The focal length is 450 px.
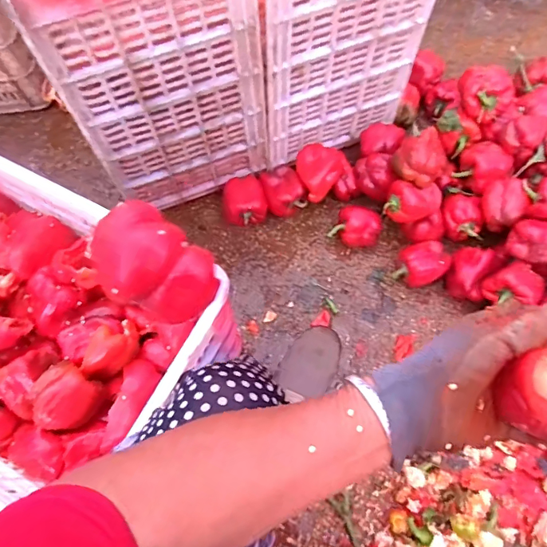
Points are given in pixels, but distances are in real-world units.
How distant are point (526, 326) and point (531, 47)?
113.4cm

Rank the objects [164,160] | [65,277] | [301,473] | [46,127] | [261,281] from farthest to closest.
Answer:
[46,127], [261,281], [164,160], [65,277], [301,473]

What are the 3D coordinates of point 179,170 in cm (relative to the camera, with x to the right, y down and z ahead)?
(-17.6, -19.4, 83.7)

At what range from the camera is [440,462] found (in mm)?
732

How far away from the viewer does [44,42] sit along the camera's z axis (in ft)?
1.77

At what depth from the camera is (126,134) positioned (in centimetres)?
72.1

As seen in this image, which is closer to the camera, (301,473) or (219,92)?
(301,473)

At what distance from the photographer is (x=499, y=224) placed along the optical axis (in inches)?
31.50

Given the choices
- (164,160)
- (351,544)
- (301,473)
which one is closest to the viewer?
(301,473)

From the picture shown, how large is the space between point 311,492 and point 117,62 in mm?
583

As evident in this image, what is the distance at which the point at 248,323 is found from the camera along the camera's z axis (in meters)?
0.85

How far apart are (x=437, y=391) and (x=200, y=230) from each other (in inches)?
27.88

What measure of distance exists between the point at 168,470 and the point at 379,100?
0.81 m

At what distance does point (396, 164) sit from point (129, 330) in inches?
21.70

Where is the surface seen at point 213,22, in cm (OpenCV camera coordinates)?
(-8.2, -34.1, 60.7)

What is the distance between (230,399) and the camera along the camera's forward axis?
328 mm

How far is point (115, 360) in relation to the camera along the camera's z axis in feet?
1.95

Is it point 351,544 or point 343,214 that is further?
point 343,214

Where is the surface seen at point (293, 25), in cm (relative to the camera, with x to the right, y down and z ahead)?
(2.8, -35.8, 64.4)

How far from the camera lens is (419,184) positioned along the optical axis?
31.97 inches

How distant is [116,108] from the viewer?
67.2 cm

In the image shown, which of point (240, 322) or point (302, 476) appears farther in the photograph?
point (240, 322)

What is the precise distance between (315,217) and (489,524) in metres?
0.62
